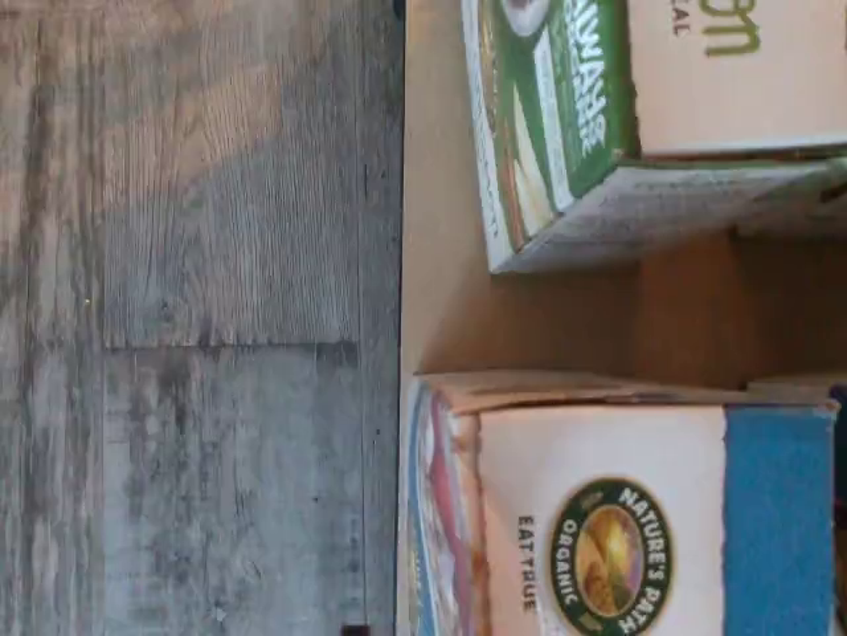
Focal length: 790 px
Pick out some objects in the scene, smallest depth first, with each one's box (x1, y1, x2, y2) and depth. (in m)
- white and blue box: [398, 372, 836, 636]; 0.137 m
- green and white box: [462, 0, 847, 272]; 0.138 m

